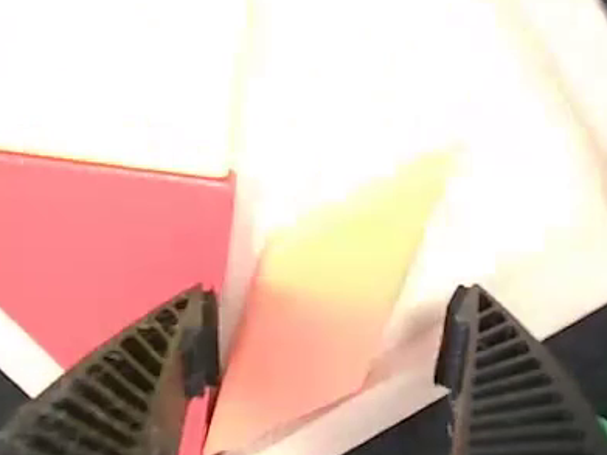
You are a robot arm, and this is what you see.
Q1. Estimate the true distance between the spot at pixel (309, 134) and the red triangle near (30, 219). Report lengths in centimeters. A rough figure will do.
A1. 5 cm.

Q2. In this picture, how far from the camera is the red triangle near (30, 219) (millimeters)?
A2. 122 mm.

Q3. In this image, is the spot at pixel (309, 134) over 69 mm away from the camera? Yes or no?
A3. Yes.

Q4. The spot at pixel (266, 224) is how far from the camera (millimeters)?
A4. 130 mm.

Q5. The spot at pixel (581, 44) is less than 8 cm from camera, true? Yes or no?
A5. No.

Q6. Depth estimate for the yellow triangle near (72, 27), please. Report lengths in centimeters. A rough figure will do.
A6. 11 cm.

